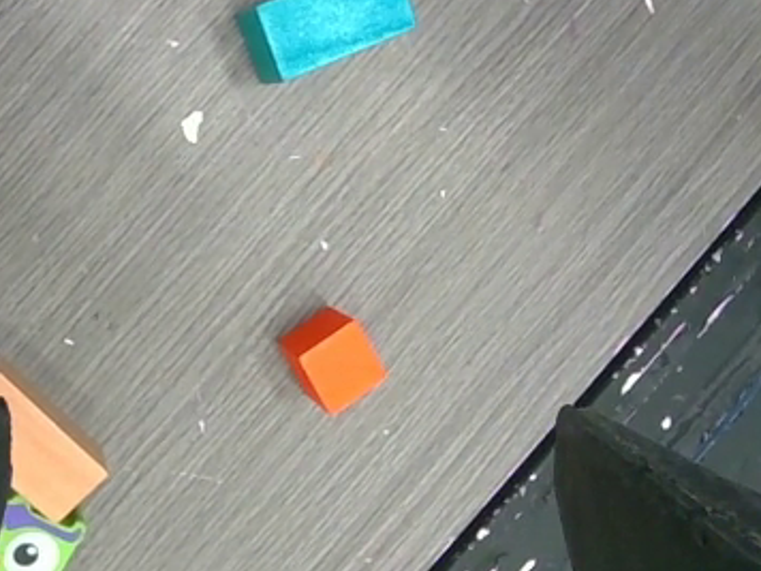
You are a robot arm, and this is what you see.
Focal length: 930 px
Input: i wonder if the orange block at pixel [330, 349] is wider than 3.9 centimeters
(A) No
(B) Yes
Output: (A) No
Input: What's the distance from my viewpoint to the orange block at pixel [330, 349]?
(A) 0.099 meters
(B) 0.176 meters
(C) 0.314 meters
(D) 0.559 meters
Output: (C) 0.314 meters
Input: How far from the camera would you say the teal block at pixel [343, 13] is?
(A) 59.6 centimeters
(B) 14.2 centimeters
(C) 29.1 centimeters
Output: (C) 29.1 centimeters
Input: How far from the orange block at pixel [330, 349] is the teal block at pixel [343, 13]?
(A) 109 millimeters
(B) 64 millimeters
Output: (A) 109 millimeters
